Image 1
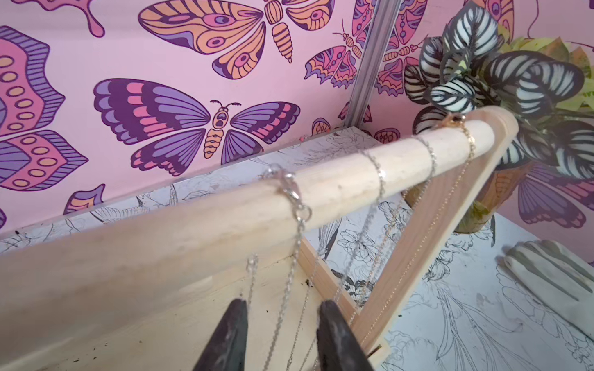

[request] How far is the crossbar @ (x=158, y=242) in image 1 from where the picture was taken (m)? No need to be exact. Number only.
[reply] 0.06
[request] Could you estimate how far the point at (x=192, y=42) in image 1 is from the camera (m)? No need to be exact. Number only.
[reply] 0.37
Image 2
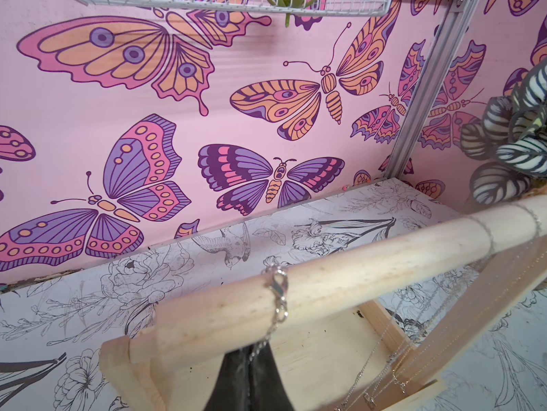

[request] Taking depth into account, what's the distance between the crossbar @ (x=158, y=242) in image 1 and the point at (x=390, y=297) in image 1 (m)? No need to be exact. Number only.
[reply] 0.21
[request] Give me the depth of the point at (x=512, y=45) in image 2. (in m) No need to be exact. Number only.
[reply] 0.48
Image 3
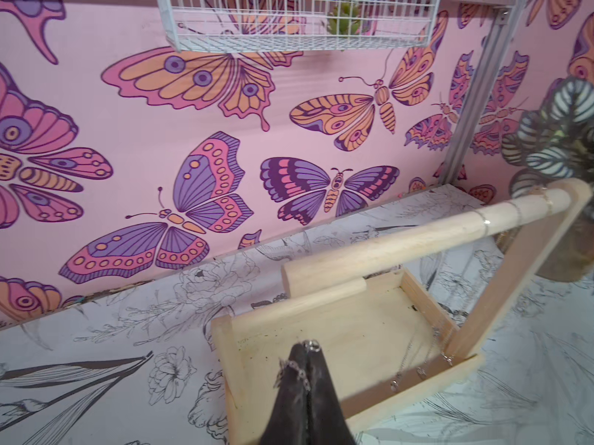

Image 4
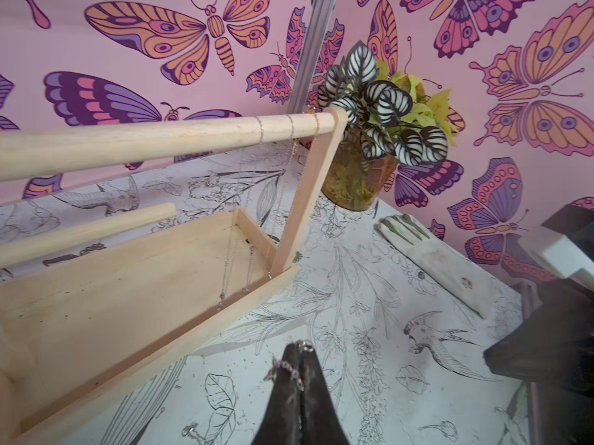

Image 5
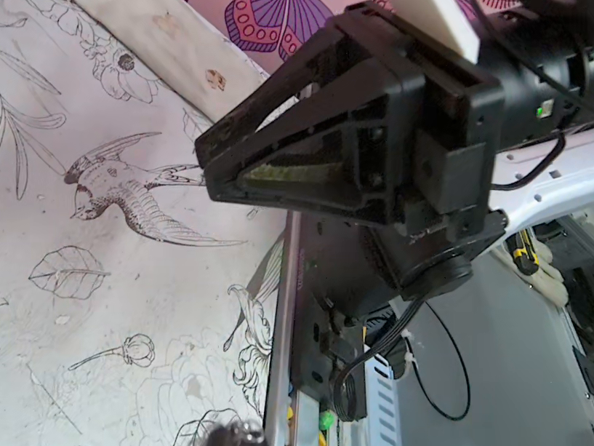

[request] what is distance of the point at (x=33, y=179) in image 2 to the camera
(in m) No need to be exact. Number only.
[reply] 0.28
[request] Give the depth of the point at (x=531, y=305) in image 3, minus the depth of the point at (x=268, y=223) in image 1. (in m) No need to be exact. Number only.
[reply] 0.32
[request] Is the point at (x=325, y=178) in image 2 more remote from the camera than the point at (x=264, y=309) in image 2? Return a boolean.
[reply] True
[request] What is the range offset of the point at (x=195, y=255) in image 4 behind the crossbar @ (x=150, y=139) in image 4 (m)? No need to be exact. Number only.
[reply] 0.25
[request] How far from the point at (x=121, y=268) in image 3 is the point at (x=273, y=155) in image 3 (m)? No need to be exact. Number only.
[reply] 0.32
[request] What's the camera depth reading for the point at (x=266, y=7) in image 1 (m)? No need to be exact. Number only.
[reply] 0.41
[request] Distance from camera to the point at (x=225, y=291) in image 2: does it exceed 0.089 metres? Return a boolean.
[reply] False
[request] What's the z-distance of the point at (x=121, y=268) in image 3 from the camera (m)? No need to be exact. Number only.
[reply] 0.44
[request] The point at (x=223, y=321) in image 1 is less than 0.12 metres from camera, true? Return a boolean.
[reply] True
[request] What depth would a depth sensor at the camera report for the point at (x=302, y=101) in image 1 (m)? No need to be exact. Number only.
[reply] 0.58
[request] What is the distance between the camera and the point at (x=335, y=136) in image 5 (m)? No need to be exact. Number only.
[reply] 0.20
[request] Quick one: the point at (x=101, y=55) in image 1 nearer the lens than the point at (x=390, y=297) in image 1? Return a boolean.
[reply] False
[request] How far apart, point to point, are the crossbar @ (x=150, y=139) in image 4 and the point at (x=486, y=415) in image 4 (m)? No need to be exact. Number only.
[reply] 0.48
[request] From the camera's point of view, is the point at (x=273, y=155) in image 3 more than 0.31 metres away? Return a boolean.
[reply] True
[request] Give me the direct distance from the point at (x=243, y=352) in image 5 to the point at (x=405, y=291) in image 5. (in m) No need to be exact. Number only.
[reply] 0.13
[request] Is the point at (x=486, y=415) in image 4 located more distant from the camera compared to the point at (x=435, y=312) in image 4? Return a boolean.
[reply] False
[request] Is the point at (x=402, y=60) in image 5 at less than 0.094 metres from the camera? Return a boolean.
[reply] False
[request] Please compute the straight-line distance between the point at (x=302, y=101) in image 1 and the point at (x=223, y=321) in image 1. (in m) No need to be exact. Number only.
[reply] 0.54
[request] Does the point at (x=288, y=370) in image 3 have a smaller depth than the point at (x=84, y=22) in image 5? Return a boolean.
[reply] True
